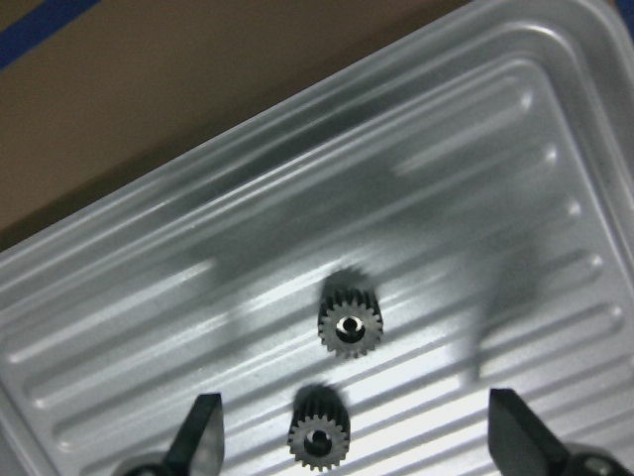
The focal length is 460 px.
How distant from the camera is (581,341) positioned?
0.508 ft

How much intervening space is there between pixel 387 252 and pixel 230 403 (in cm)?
7.9

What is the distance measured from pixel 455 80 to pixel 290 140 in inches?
2.15

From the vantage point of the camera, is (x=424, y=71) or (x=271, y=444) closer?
(x=424, y=71)

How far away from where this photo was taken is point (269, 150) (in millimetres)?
150

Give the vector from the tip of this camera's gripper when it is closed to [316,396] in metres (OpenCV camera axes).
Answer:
(-0.013, -0.001, 0.004)

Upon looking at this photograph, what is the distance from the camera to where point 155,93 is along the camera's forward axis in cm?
15.2

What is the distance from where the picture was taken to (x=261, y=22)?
146mm

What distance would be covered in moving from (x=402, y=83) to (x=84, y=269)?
12.4 cm

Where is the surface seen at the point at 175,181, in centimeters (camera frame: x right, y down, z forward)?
(-4.7, -1.9, 15.3)

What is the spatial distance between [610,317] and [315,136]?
11.5 centimetres

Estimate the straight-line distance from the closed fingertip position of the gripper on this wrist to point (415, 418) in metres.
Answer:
0.024

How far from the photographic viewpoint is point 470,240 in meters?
0.152

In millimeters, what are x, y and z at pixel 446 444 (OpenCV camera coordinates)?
(45, 74, 164)

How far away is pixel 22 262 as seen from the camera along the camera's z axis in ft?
0.519

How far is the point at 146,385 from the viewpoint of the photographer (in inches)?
6.58

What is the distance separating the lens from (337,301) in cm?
14.8

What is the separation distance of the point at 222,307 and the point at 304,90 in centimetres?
7.8

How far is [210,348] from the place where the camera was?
0.536ft

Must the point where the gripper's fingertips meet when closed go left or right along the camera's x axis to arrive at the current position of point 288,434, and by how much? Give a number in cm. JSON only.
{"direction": "left", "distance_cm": 2.2}

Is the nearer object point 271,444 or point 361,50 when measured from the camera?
point 361,50

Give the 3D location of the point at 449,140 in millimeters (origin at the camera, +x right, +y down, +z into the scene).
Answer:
(41, -31, 147)

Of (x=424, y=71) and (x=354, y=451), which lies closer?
(x=424, y=71)

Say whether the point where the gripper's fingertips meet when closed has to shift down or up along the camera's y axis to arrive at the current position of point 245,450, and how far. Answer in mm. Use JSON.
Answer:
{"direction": "down", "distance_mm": 21}

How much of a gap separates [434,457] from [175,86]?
157 mm
